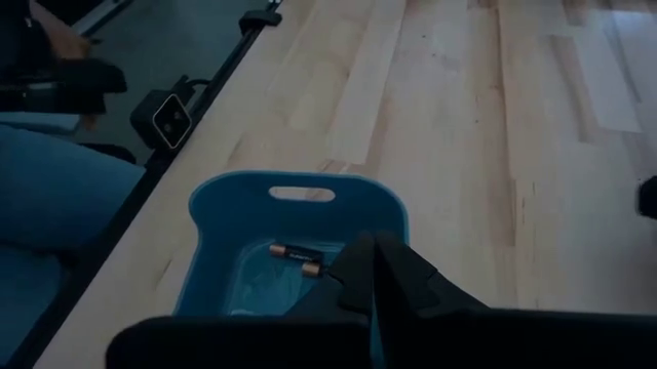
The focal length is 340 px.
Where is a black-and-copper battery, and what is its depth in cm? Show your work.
Pixel: (298, 252)
Opposite edges: (270, 247), (323, 258)
Span in pixels = √((323 − 270)² + (258 − 247)²) = 54 px
Actual span ≈ 4.4 cm
Distance from the camera = focal length × actual span / span in pixels = 340 × 4.4 / 54 = 27.7 cm
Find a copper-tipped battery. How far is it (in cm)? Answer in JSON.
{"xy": [311, 268], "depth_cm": 26.6}
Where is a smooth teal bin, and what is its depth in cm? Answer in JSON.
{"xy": [242, 282], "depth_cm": 26.6}
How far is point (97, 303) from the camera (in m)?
0.264
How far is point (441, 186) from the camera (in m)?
0.317
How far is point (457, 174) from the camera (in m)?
0.323
